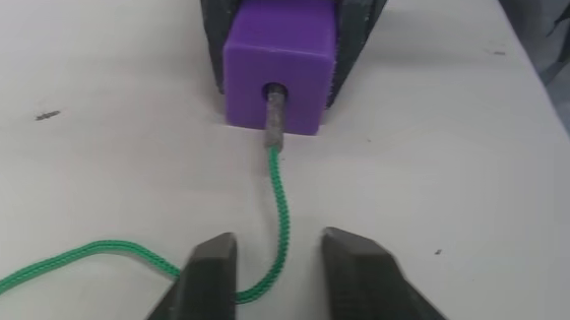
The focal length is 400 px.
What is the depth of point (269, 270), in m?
0.098
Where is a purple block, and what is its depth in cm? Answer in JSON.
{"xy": [281, 35], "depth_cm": 10.8}
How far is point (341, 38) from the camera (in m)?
0.109
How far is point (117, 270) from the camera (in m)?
0.101
